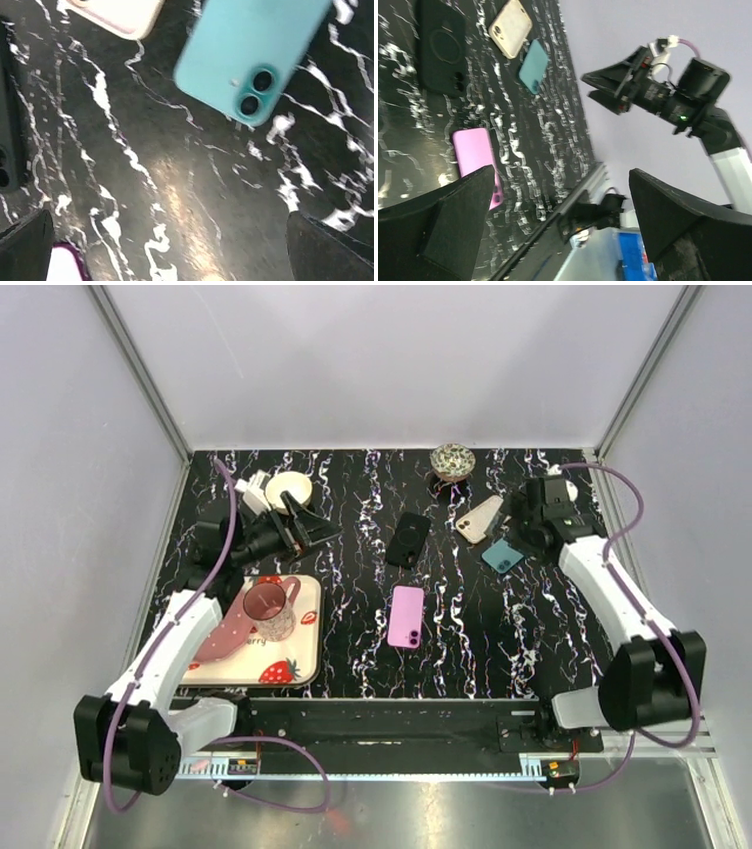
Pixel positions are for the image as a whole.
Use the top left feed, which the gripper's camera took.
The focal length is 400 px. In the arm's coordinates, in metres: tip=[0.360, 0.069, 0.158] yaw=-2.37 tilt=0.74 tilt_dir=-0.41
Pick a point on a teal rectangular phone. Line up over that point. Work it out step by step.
Teal rectangular phone: pixel (277, 16)
Spot straight below the gripper: (238, 156)
Gap right in the image: about 0.024 m
Gap up in the image: about 0.092 m
Image right, in the arm's axes = (cos(yaw), sin(yaw)) = (cos(-2.37), sin(-2.37)) = (-0.717, -0.697)
Image up, in the arm's axes = (-sin(yaw), cos(yaw)) = (0.697, -0.717)
Move = gap right * image right + gap up * image up = 0.024 * (-0.717, -0.697) + 0.092 * (0.697, -0.717) = (0.047, -0.083) m
Target = tip + move = (0.360, 0.069) + (0.047, -0.083) = (0.407, -0.014) m
Length of the move = sqrt(0.047^2 + (-0.083)^2) = 0.095 m
Lined up before moving (within 0.02 m)? 0.095 >= 0.02, so no
